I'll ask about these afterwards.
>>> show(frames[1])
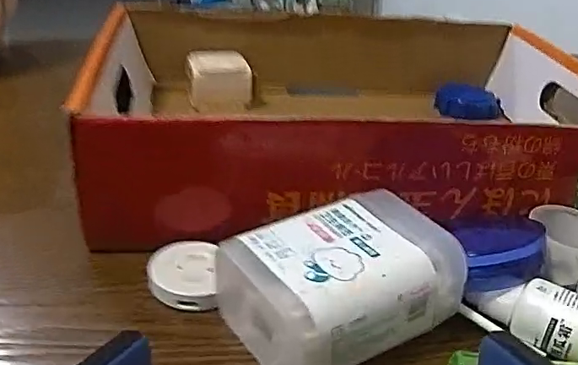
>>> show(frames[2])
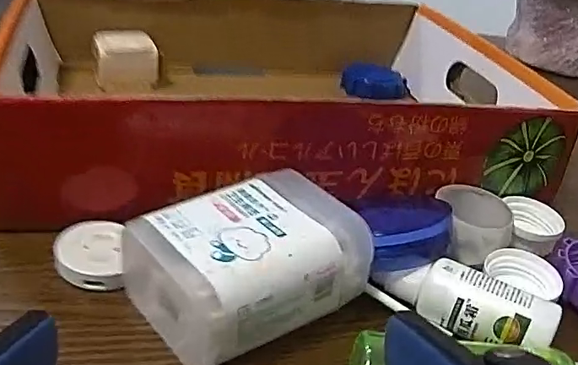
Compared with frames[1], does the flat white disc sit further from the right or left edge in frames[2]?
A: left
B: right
B
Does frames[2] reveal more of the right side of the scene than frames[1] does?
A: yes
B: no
A
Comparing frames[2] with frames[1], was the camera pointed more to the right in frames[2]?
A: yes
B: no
A
